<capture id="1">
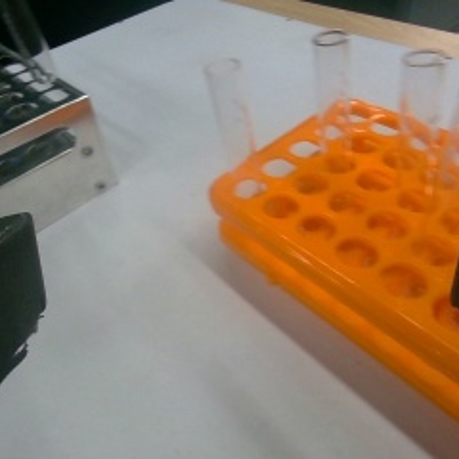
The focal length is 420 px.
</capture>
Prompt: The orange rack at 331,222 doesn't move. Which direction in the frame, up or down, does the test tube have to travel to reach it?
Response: down

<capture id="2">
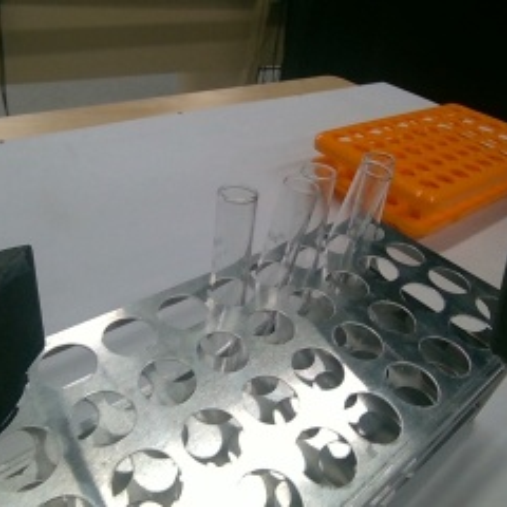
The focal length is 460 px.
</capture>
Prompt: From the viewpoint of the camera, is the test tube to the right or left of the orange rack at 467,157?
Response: left

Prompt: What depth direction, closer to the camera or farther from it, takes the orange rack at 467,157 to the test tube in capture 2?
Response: closer

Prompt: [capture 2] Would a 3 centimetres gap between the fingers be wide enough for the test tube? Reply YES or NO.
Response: YES

